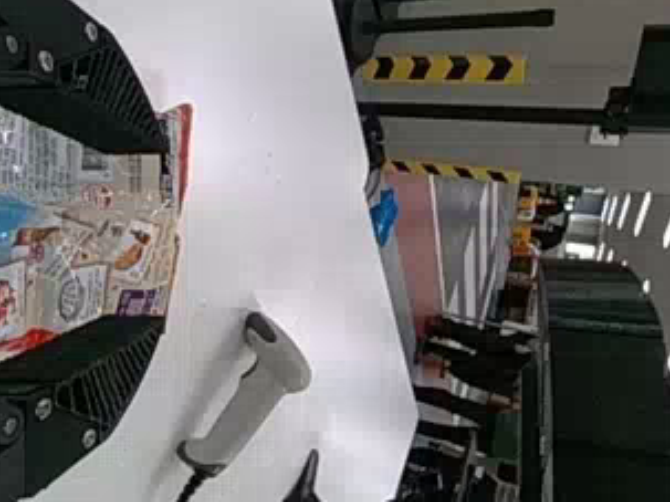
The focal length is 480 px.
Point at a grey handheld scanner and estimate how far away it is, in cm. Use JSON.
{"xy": [277, 377], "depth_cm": 47.5}
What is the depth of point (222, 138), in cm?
44.1
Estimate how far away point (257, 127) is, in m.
0.49
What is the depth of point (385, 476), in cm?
137.5
